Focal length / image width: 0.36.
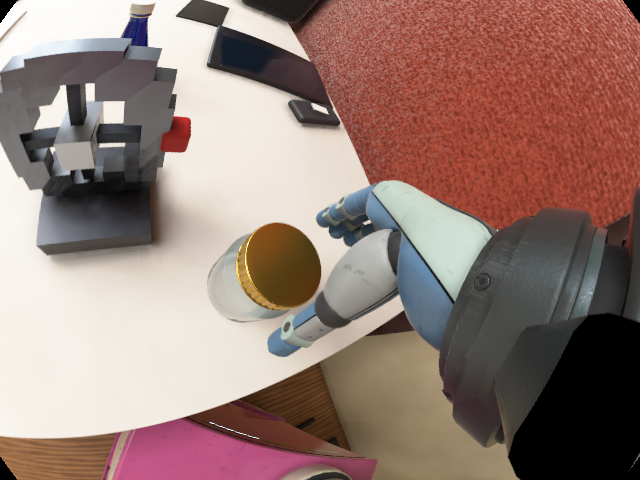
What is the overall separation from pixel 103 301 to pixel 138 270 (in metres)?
0.048

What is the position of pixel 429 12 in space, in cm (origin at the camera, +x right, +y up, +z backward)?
(27.4, 57.0, -33.4)

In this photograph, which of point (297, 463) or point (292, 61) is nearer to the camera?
point (297, 463)

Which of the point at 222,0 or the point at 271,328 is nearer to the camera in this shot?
the point at 271,328

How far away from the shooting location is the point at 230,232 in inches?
9.81

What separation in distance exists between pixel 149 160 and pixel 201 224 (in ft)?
0.332

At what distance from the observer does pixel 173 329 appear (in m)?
0.175

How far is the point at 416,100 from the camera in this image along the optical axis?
0.428 meters

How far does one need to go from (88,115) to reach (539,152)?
0.574 m

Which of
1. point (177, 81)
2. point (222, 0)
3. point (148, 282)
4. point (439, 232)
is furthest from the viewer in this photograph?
point (222, 0)

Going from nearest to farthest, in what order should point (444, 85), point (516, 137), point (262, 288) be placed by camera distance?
point (262, 288) → point (516, 137) → point (444, 85)

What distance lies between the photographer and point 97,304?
5.27 inches

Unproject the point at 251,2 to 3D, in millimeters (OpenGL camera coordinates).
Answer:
(-243, 843, -490)

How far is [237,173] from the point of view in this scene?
0.282 meters

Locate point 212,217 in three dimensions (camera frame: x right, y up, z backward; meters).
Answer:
(-0.120, 0.025, -0.241)

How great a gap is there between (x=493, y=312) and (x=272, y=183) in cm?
31.2

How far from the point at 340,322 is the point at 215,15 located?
0.759 meters

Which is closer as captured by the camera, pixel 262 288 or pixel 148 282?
pixel 262 288

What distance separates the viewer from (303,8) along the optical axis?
0.569m

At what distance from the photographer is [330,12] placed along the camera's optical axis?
0.559 metres

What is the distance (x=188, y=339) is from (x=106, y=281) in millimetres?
96

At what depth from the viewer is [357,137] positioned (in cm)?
56.4

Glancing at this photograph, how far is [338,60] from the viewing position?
1.877ft
